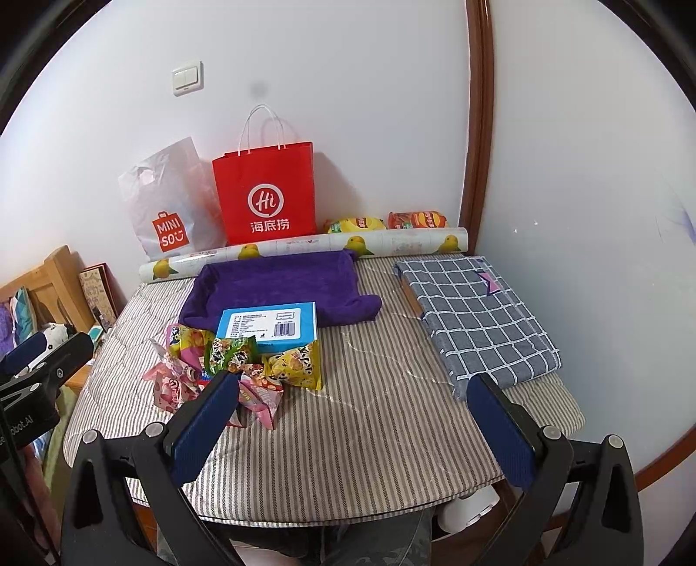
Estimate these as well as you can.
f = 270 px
* **the folded checked cloth at pixel (474, 314) depth estimate:** 45.2 cm
* **farther from lens, the spot at (160, 324) or the spot at (354, 224):** the spot at (354, 224)
* **the spot at (196, 351)/the spot at (522, 296) closer to camera:** the spot at (196, 351)
* **measured depth of the spot at (370, 260):** 65.1 cm
* **the spot at (447, 296) depth value:** 48.2 cm
* **Distance (the folded checked cloth at pixel (474, 314), the spot at (447, 296)):** 6.2 cm
